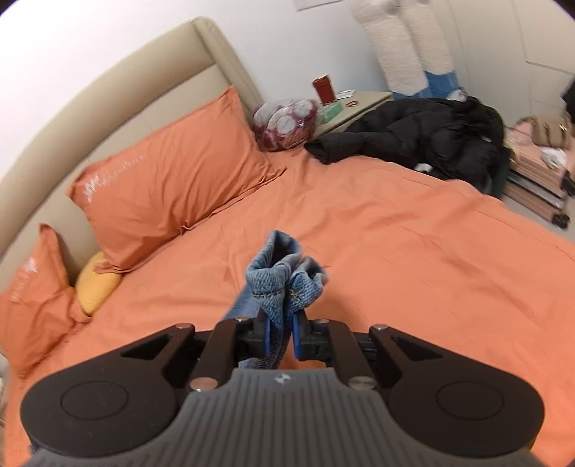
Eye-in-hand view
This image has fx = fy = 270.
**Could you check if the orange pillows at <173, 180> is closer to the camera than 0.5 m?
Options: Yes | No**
No

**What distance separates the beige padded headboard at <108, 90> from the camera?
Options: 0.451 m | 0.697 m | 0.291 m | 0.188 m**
0.697 m

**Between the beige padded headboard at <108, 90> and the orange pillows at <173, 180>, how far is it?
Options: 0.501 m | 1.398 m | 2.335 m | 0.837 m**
0.501 m

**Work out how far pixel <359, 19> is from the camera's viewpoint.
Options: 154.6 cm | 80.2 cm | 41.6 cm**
80.2 cm

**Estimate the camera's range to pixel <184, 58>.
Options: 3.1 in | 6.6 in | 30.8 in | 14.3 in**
30.8 in

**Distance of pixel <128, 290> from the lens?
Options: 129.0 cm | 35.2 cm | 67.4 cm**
67.4 cm

